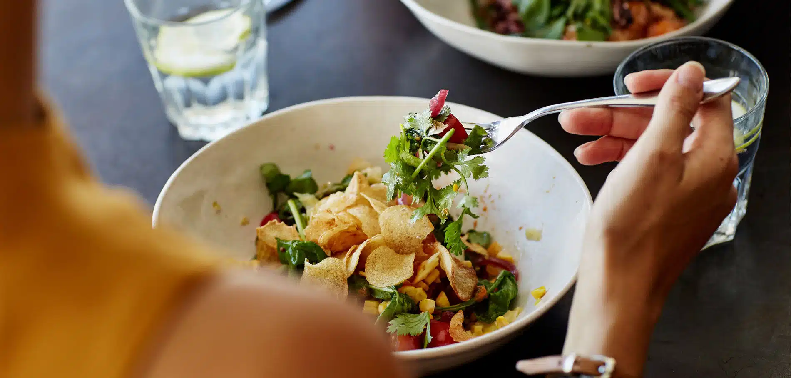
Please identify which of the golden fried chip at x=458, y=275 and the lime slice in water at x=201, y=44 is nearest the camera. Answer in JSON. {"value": "golden fried chip"}
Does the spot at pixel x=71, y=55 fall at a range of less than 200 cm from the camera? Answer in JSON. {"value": true}
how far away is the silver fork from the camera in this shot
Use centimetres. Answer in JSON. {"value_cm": 51.2}
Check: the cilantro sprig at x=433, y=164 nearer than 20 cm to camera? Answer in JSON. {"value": false}
